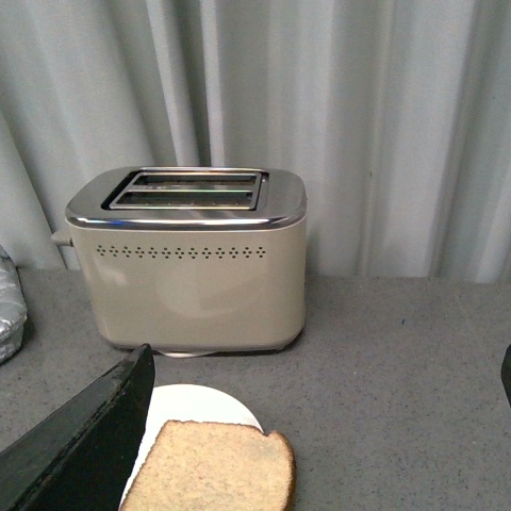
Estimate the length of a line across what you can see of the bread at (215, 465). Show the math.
Physical size ≈ 13.3 cm
Edges: (143, 465), (294, 465)
Size in the image = 294 - 143 = 151 px
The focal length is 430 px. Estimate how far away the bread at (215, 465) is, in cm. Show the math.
Depth = focal length × physical size / size in the image = 430 × 13.3 / 151 = 37.9 cm
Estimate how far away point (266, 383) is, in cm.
46.8
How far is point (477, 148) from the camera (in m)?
0.587
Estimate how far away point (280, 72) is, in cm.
56.2
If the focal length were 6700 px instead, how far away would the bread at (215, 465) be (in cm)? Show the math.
Depth = focal length × physical size / size in the image = 6700 × 13.3 / 151 = 590.1 cm
